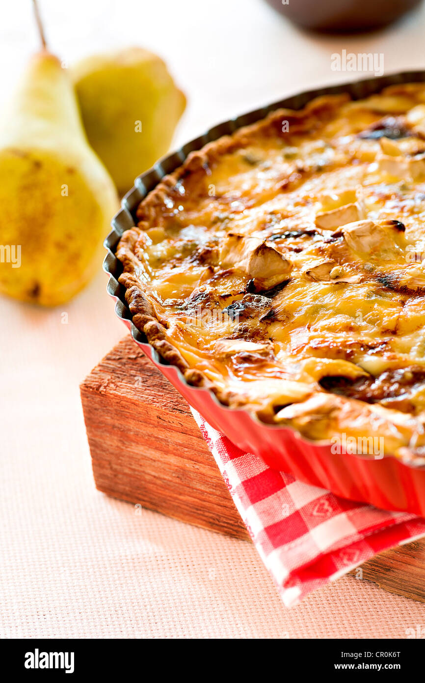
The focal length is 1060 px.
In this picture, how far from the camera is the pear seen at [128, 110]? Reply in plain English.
The pear seen at [128, 110] is at a depth of 54.4 cm.
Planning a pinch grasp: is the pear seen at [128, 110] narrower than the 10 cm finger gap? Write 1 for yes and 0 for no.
1
